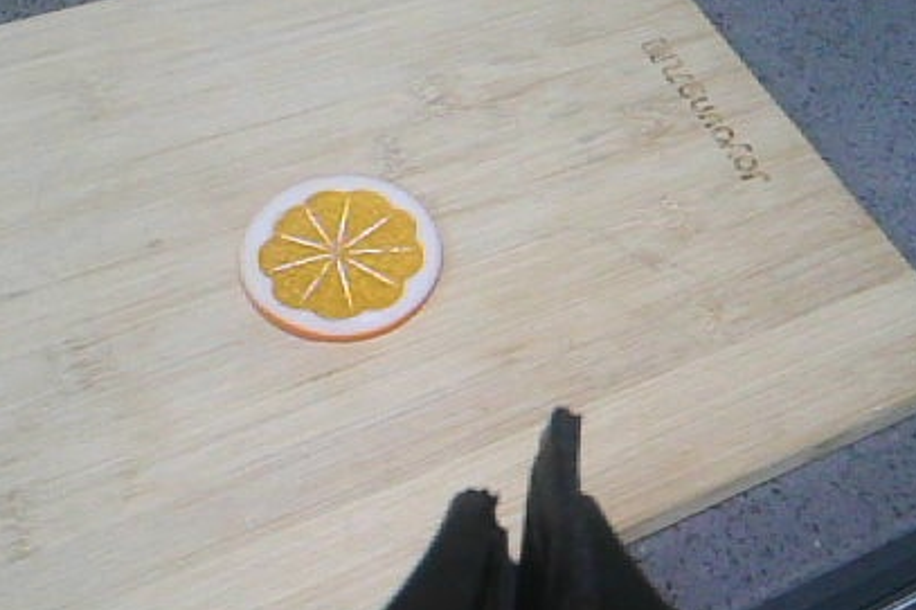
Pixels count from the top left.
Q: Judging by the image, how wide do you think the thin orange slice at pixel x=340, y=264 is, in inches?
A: About 2.2 inches
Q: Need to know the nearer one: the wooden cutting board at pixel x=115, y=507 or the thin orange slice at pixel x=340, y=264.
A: The wooden cutting board
